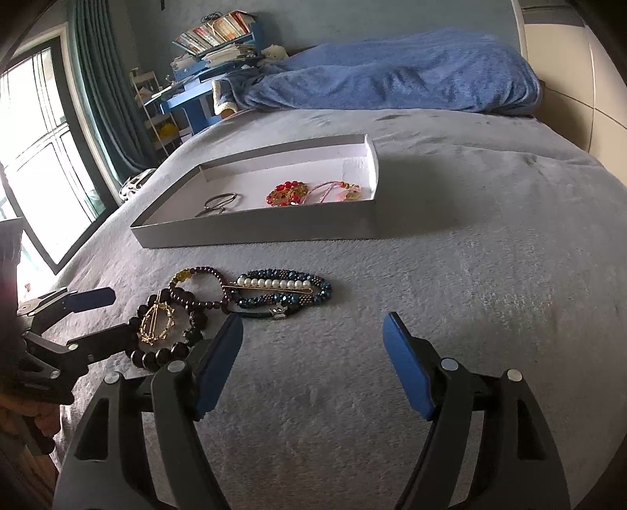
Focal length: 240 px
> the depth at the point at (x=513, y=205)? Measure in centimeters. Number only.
18.9
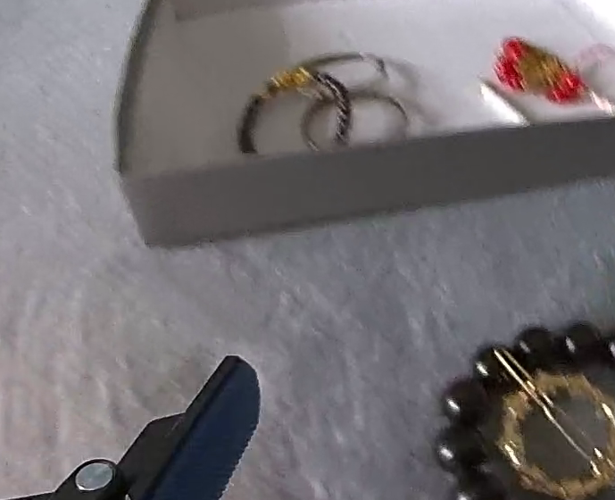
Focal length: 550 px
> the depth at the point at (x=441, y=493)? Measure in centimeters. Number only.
13.6
